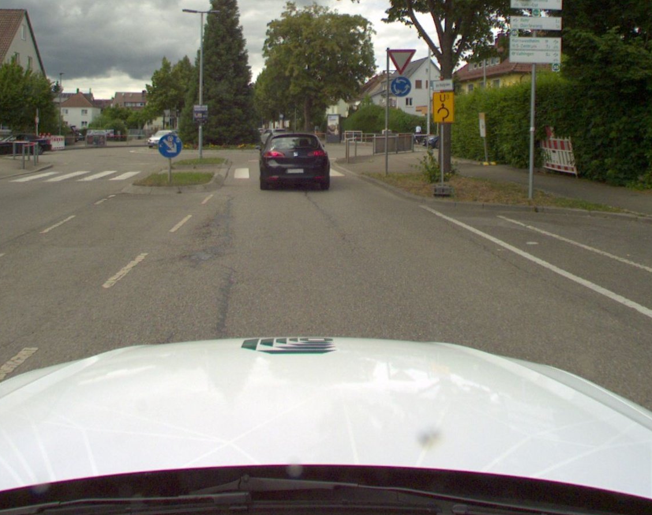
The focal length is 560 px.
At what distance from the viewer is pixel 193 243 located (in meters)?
7.48

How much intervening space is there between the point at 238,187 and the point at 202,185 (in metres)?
1.02

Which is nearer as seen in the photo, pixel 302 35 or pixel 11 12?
pixel 11 12

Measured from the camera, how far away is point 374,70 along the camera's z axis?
60581 millimetres

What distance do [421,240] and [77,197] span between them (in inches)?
323

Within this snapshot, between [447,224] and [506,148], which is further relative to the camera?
[506,148]

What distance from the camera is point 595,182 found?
1389cm

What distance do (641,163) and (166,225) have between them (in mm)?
10560

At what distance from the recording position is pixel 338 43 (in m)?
56.7

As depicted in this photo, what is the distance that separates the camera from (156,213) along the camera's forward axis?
9.82 metres

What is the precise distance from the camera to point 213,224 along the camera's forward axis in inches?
351

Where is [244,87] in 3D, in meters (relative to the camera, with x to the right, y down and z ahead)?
(-5.51, -11.06, 35.83)

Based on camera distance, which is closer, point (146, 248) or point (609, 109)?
point (146, 248)

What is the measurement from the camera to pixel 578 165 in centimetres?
1501

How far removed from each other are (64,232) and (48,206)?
9.90ft

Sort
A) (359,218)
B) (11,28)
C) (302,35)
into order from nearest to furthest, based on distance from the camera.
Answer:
(359,218)
(11,28)
(302,35)

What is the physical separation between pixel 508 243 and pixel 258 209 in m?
4.66

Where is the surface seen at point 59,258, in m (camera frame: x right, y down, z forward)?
(-3.17, 0.02, 6.54)

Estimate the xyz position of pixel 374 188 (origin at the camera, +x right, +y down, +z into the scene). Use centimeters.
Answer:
(112, -167, 1369)

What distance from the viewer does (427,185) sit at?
13235mm

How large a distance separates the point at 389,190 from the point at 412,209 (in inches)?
103

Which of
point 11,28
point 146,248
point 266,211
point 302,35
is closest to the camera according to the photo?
point 146,248

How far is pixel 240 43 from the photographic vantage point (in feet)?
119
